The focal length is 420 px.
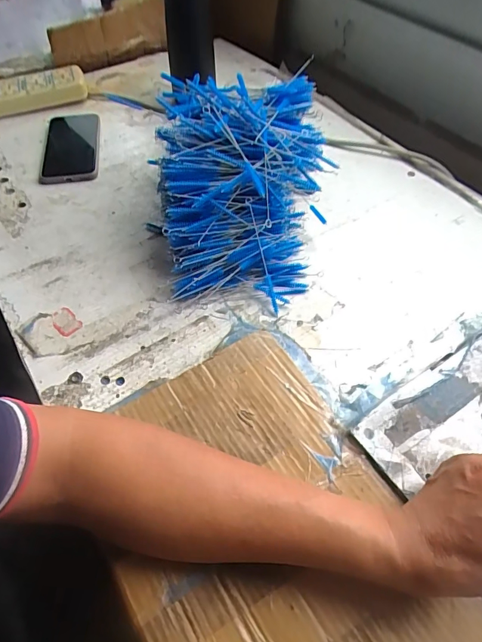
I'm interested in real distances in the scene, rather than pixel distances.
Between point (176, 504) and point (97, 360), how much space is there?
0.621 feet

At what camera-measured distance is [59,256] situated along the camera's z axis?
0.499 metres

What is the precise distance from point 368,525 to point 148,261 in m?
0.360

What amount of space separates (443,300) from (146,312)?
32.9 cm

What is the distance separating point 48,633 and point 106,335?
276 mm

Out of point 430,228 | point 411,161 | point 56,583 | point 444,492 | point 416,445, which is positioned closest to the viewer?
point 444,492

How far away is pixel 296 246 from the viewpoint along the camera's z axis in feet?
1.567

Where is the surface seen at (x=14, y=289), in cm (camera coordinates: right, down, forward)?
(-25.7, -3.6, 47.4)

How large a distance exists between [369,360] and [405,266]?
14.6 centimetres

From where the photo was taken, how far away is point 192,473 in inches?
11.22

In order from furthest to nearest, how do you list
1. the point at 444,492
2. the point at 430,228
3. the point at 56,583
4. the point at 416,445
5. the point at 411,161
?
the point at 411,161 > the point at 430,228 > the point at 56,583 > the point at 416,445 > the point at 444,492

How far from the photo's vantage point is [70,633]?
37.8 centimetres

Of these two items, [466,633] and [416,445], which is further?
[416,445]

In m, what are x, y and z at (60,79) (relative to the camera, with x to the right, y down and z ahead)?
(-0.306, -0.410, 0.710)

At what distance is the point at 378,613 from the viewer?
11.36 inches

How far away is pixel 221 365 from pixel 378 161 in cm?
42.3

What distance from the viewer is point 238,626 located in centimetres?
28.8

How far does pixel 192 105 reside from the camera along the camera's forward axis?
47.6 cm

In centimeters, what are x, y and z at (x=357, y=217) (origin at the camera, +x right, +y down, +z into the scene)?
(15.4, -13.8, 55.5)

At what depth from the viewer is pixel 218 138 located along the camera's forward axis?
44.5 cm

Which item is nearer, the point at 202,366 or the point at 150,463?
the point at 150,463

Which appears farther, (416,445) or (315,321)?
(315,321)

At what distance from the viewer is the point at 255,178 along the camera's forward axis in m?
0.445
